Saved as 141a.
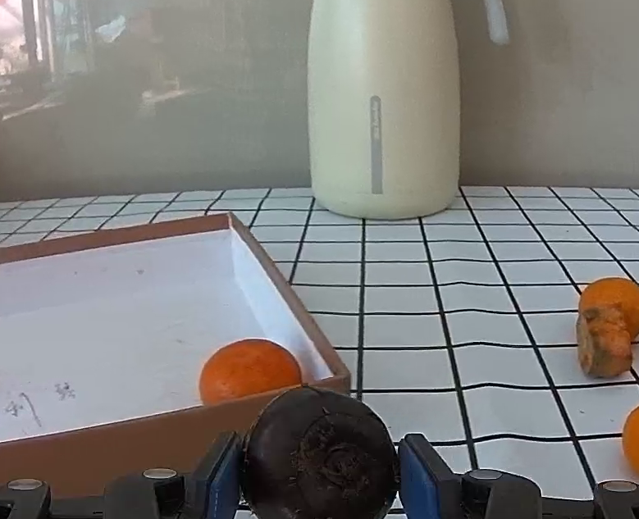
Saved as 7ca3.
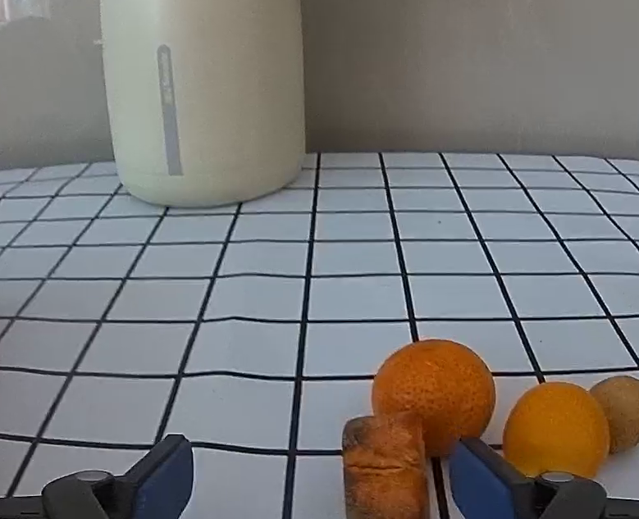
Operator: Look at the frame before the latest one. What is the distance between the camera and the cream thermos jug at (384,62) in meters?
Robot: 0.468 meters
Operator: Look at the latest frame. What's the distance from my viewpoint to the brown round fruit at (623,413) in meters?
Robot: 0.178 meters
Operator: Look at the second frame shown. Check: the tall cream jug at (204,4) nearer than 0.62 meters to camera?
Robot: yes
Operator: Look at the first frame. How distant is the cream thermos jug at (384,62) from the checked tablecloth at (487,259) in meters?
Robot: 0.174 meters
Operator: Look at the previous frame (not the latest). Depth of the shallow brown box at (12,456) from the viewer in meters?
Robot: 0.179 meters
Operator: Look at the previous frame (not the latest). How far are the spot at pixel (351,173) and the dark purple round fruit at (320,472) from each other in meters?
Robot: 0.390 meters
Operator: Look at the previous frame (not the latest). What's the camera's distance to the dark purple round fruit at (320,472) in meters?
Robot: 0.131 meters
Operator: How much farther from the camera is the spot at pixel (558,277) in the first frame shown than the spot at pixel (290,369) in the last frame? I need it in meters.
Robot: 0.158 meters
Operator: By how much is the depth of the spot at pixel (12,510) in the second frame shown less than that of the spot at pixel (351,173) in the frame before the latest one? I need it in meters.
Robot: 0.421 meters
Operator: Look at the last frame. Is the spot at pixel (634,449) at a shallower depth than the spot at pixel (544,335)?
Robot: yes
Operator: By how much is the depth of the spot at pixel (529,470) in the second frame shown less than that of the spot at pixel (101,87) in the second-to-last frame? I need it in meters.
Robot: 0.470 meters
